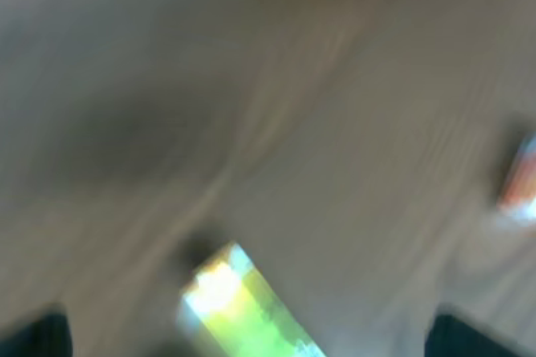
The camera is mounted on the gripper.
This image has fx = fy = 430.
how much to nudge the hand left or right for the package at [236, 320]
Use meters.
left by 0.003 metres

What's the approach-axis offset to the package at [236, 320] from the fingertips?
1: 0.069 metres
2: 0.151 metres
2

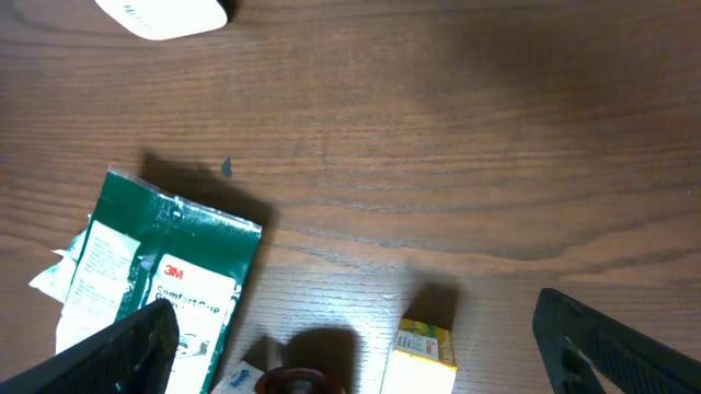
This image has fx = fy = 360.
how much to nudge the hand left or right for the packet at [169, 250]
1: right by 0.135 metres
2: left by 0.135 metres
2

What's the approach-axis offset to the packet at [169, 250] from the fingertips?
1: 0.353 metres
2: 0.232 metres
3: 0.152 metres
3

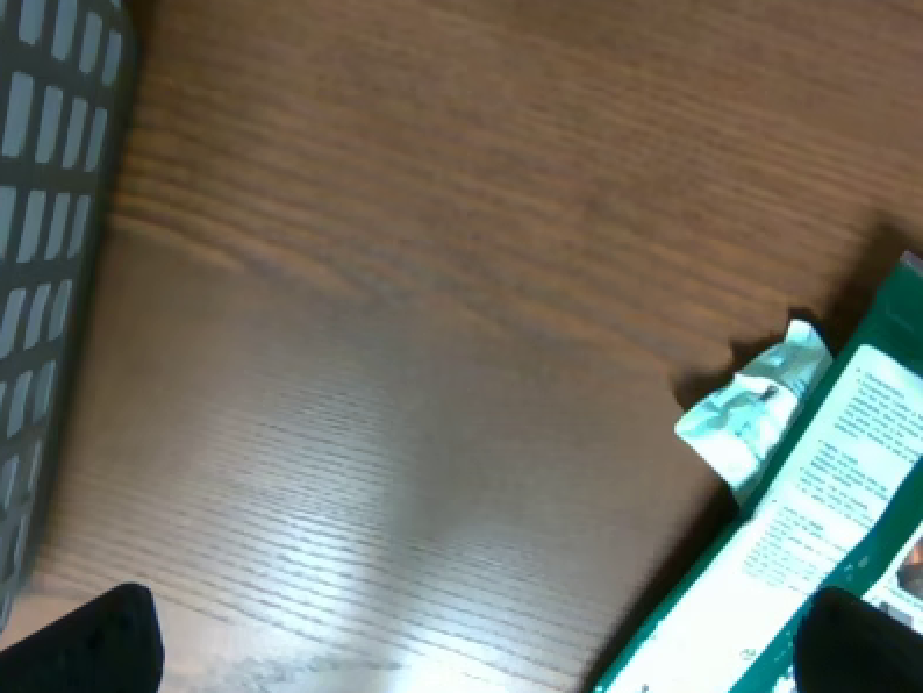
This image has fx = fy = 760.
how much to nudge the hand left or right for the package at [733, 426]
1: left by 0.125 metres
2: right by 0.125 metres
2

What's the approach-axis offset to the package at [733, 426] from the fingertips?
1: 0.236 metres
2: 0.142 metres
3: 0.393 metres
1

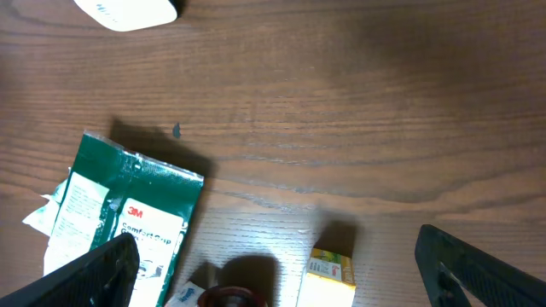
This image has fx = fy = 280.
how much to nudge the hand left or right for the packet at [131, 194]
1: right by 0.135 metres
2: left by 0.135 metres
2

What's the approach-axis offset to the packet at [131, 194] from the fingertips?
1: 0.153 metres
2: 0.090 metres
1

